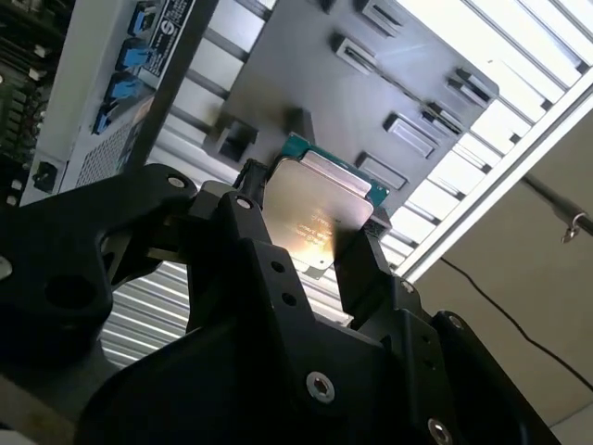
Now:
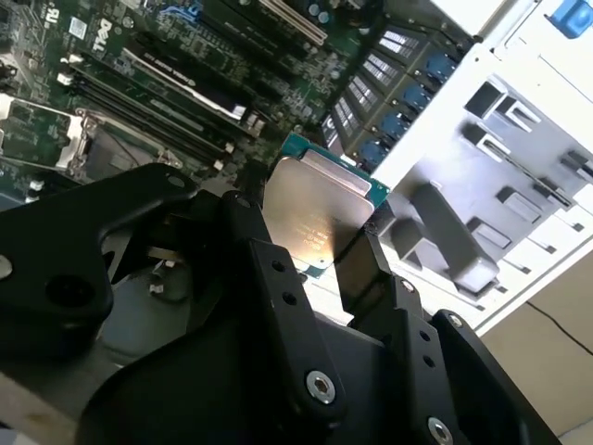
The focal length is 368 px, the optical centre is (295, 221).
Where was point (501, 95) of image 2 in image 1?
out of view
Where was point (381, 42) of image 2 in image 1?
out of view
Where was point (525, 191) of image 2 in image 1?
[415, 120]
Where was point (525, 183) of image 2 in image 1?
[413, 109]
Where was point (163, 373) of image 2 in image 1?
on the gripper
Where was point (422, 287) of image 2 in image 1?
hidden
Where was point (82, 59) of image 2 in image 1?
out of view
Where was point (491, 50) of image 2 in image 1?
out of view
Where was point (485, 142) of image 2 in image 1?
[347, 50]
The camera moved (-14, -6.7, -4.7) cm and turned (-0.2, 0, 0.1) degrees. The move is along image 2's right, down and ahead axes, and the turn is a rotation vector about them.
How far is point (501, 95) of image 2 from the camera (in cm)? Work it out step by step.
In image 1: out of view, so can't triangulate
Depth: about 31.2 cm
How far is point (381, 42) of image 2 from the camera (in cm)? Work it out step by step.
In image 1: out of view, so can't triangulate
Depth: about 29.0 cm
